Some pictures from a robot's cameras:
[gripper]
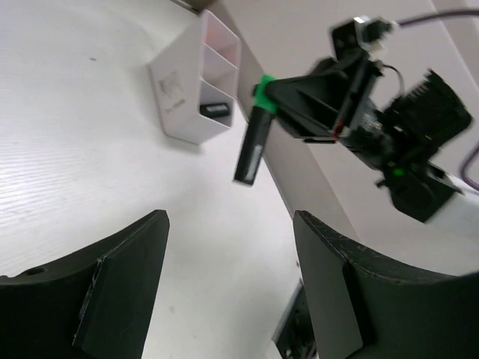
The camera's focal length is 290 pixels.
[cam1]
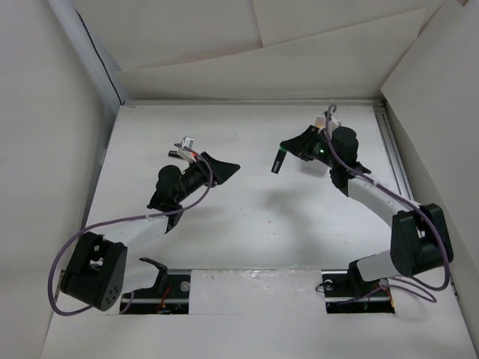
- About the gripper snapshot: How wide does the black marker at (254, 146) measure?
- 2.1 centimetres
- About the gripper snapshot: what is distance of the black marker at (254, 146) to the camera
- 27.0 centimetres
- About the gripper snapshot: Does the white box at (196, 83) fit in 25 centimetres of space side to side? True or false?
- True
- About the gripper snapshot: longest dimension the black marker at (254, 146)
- 7.3 centimetres
